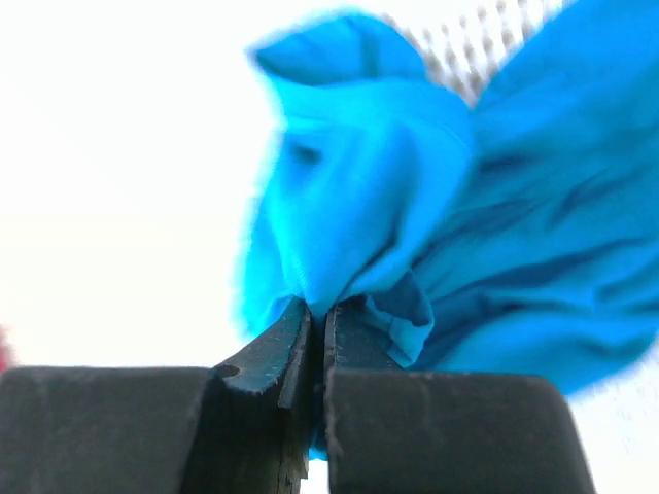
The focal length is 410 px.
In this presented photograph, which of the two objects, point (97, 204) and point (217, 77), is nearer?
point (217, 77)

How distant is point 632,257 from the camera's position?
0.187 metres

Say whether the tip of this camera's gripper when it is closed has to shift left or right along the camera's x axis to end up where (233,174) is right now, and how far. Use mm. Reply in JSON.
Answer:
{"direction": "left", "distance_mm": 70}

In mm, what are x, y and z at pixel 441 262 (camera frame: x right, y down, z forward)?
(51, 9, 199)

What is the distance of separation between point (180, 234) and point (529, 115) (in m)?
0.261

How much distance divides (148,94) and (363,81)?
0.621ft

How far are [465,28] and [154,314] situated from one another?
326 millimetres

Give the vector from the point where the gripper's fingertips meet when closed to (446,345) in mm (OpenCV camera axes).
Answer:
(58, 31, 49)

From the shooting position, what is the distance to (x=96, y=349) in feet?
1.351

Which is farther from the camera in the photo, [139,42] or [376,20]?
[139,42]

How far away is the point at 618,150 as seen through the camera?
0.611 feet

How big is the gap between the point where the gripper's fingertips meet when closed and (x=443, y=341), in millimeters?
82

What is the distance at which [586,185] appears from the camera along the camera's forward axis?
7.57 inches

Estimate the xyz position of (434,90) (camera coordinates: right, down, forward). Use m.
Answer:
(0.046, -0.074, 0.192)

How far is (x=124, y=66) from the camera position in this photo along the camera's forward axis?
11.84 inches

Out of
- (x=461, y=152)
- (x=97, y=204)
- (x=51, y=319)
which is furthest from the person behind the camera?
(x=51, y=319)

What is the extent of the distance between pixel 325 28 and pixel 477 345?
185 mm

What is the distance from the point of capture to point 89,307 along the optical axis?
1.314 ft

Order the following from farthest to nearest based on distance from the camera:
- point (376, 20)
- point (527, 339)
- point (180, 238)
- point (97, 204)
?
point (97, 204), point (180, 238), point (376, 20), point (527, 339)

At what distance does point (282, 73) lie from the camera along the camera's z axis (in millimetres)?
231

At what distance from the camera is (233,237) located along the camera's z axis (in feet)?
0.992

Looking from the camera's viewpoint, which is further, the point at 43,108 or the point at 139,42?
the point at 43,108

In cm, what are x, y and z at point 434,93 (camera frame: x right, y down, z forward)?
(4.5, -7.2, 19.1)

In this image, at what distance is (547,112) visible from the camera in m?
0.184

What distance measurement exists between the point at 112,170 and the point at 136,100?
67 millimetres

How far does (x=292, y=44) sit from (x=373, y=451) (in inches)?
9.40

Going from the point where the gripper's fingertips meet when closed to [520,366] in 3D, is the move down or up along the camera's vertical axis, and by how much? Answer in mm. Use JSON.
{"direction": "down", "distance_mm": 40}
